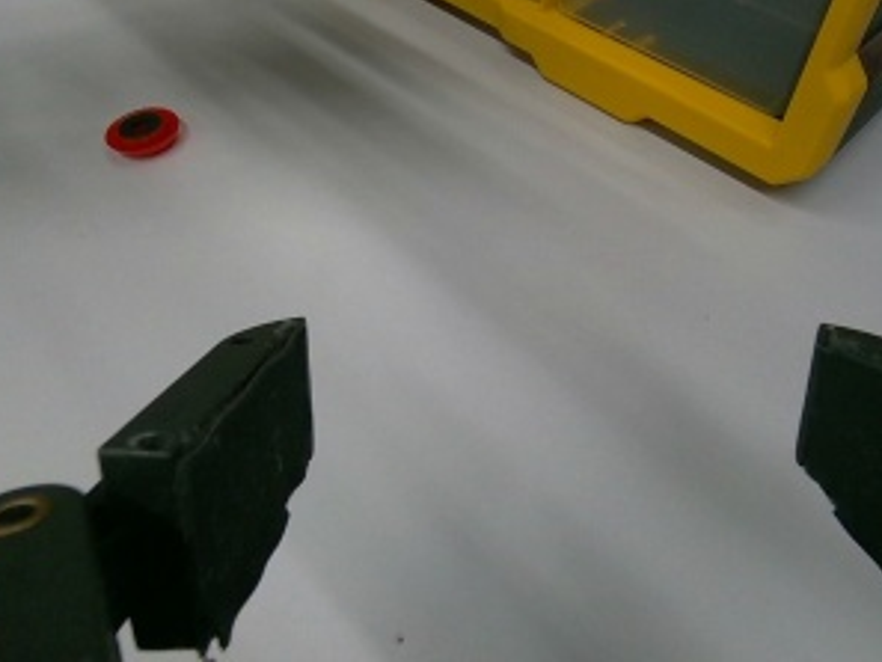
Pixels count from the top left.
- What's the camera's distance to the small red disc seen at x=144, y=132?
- 0.27 metres.
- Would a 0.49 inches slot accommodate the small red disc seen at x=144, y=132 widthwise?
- No.
